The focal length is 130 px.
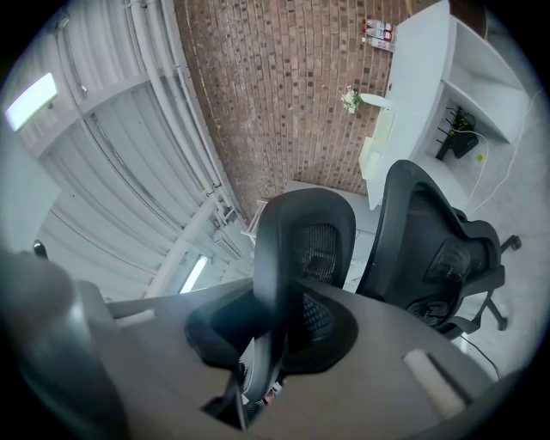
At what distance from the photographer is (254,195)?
2.173m

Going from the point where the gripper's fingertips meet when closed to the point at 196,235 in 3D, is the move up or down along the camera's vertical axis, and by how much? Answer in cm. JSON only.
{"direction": "down", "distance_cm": 27.8}

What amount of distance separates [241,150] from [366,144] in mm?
1373

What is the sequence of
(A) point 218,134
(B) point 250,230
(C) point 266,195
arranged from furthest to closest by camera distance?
1. (C) point 266,195
2. (B) point 250,230
3. (A) point 218,134

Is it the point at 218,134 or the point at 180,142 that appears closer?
the point at 180,142

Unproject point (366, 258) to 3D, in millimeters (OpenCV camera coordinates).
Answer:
(1127, 527, 1342)

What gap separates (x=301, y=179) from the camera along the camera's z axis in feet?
5.151

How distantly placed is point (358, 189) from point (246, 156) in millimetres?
1448

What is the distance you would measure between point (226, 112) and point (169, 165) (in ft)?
3.292

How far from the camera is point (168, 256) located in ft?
5.246

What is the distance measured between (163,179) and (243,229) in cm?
204.0

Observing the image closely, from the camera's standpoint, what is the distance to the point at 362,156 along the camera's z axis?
100.3cm

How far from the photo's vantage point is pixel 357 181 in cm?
128.5

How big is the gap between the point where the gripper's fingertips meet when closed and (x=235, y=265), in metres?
4.037

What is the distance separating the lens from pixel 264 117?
3.601 feet

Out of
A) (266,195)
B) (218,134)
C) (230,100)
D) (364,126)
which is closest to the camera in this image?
(364,126)

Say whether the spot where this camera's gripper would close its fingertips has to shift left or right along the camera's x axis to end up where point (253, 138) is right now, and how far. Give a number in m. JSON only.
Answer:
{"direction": "left", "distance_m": 0.227}

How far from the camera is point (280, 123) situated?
43.46 inches

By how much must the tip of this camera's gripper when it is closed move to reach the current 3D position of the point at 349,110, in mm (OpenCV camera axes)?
(567, -829, 621)

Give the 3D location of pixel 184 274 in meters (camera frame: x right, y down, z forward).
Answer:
(-1.659, 1.108, 2.008)

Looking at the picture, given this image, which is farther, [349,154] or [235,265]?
[235,265]

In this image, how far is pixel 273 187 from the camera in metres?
1.871

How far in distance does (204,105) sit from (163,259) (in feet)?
7.086

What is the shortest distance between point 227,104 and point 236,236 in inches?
99.04

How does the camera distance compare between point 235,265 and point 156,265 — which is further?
point 235,265

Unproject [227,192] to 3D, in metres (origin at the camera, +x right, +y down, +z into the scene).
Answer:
(-0.771, -0.380, 2.067)

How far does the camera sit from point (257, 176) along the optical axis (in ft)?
5.895
